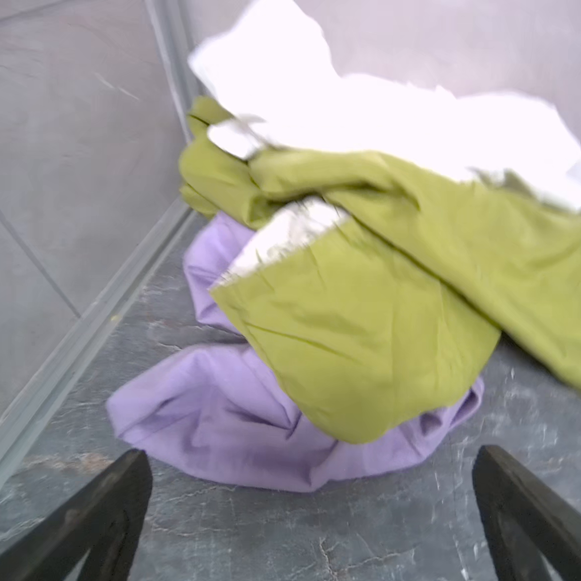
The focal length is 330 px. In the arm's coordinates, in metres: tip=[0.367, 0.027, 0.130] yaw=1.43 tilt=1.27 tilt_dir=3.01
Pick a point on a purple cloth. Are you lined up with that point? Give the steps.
Purple cloth: pixel (206, 411)
Going straight down, the gripper lands at: (317, 559)
Gap right in the image ≈ -0.073 m
Gap up in the image ≈ 0.072 m
Image right, in the arm's axes = (cos(yaw), sin(yaw)) = (cos(1.43), sin(1.43)) = (0.140, 0.990)
Image up, in the arm's axes = (-sin(yaw), cos(yaw)) = (-0.990, 0.140)
Move = gap right × image right + gap up × image up = -0.073 × (0.140, 0.990) + 0.072 × (-0.990, 0.140) = (-0.081, -0.062) m
New position = tip + move = (0.367, 0.027) + (-0.081, -0.062) = (0.286, -0.035) m
Distance to move = √((-0.081)² + (-0.062)²) = 0.102 m
Lined up (within 0.02 m)? 0.102 ≥ 0.02, so no
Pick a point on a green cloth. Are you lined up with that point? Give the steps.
Green cloth: pixel (553, 276)
Going straight down, the gripper lands at: (317, 559)
Gap right in the image ≈ 0.158 m
Gap up in the image ≈ 0.125 m
Image right, in the arm's axes = (cos(yaw), sin(yaw)) = (cos(1.43), sin(1.43)) = (0.140, 0.990)
Image up, in the arm's axes = (-sin(yaw), cos(yaw)) = (-0.990, 0.140)
Move = gap right × image right + gap up × image up = 0.158 × (0.140, 0.990) + 0.125 × (-0.990, 0.140) = (-0.102, 0.174) m
New position = tip + move = (0.367, 0.027) + (-0.102, 0.174) = (0.265, 0.201) m
Distance to move = √((-0.102)² + 0.174²) = 0.202 m
Lined up (within 0.02 m)? 0.202 ≥ 0.02, so no
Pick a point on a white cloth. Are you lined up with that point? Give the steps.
White cloth: pixel (262, 67)
Going straight down, the gripper lands at: (317, 559)
Gap right in the image ≈ -0.032 m
Gap up in the image ≈ 0.230 m
Image right, in the arm's axes = (cos(yaw), sin(yaw)) = (cos(1.43), sin(1.43)) = (0.140, 0.990)
Image up, in the arm's axes = (-sin(yaw), cos(yaw)) = (-0.990, 0.140)
Move = gap right × image right + gap up × image up = -0.032 × (0.140, 0.990) + 0.230 × (-0.990, 0.140) = (-0.232, 0.001) m
New position = tip + move = (0.367, 0.027) + (-0.232, 0.001) = (0.135, 0.028) m
Distance to move = √((-0.232)² + 0.001²) = 0.232 m
Lined up (within 0.02 m)? 0.232 ≥ 0.02, so no
